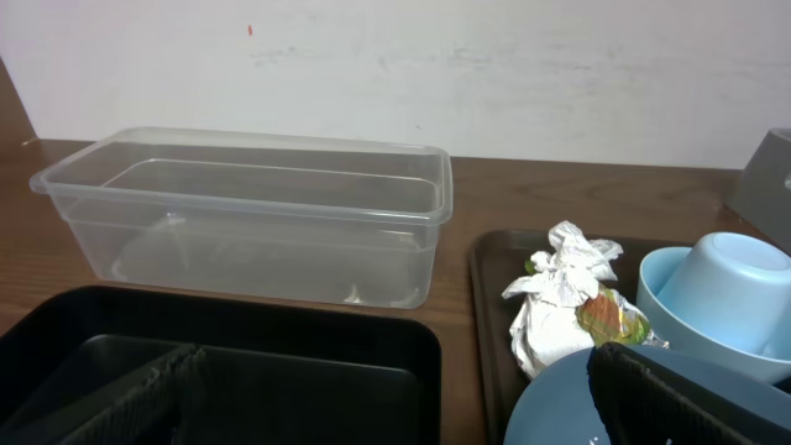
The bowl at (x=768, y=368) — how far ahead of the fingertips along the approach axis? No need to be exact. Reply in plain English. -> Looks like 12 centimeters.
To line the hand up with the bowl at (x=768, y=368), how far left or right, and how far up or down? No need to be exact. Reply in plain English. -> That's 23 centimeters to the right and 12 centimeters down.
